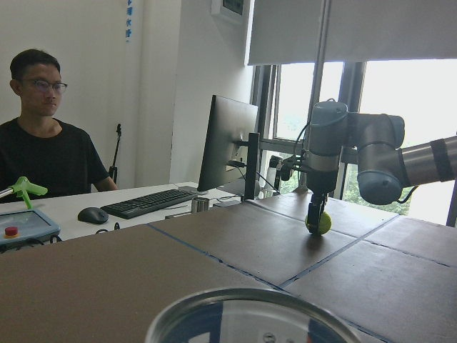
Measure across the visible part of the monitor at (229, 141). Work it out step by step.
True span ≈ 31.3 cm
Opposite edges: (222, 184), (236, 100)
Span in pixels = √((236 − 222)² + (184 − 100)²) = 85 px
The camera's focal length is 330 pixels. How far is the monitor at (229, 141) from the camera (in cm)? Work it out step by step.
Depth = focal length × true span ÷ span in pixels = 330 × 31.3 ÷ 85 = 121.5 cm
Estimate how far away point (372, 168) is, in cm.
63.5
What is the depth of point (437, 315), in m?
0.534
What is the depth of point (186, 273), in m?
0.602
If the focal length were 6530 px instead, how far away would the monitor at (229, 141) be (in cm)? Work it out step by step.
Depth = focal length × true span ÷ span in pixels = 6530 × 31.3 ÷ 85 = 2404.6 cm
